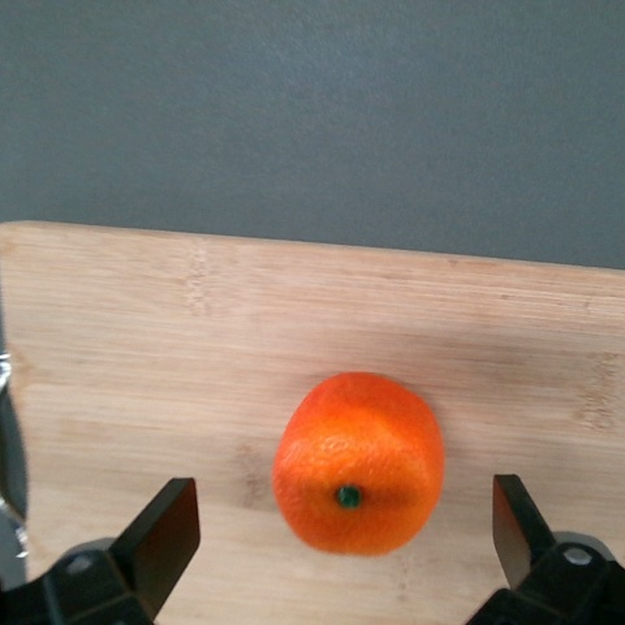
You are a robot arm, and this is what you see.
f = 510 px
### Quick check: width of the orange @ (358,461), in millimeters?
64 mm, roughly.

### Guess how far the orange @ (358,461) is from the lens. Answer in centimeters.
The orange @ (358,461) sits about 17.8 cm away.

